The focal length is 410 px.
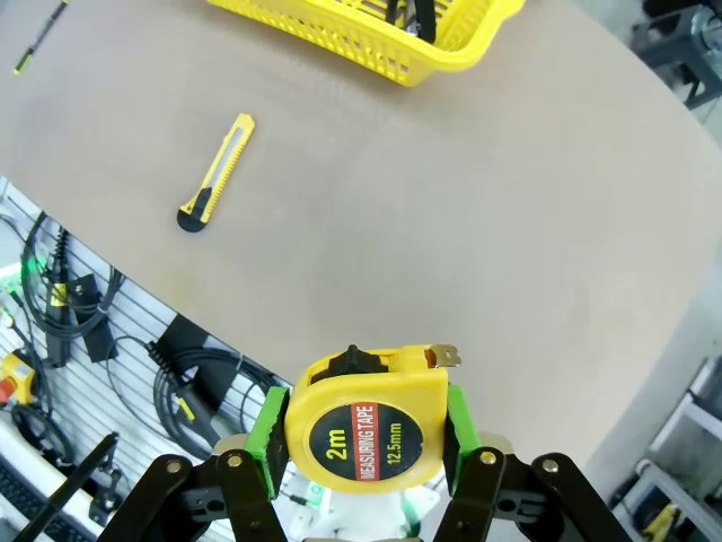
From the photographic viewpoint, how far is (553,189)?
0.429 meters

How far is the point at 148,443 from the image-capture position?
0.645m

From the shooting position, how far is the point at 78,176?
0.429m

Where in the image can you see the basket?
(372, 32)

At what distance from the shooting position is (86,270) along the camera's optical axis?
59.4 centimetres

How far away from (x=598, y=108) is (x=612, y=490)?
189.2cm

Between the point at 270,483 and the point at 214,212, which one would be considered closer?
the point at 270,483

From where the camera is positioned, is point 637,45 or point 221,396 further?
point 637,45

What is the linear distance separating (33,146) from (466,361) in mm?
650

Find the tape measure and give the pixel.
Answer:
[361,421]

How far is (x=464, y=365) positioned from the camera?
1.520 feet

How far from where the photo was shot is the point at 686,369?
1.435 meters

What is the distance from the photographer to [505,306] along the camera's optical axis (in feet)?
1.482

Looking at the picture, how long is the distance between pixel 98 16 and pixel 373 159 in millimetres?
441

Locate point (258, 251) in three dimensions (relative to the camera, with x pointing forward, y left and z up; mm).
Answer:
(444, 113, 33)

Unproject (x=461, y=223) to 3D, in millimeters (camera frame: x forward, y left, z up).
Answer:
(437, -110, 63)

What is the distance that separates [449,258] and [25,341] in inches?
29.02

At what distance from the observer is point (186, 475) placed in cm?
8.9

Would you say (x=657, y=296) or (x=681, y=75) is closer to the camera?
(x=657, y=296)
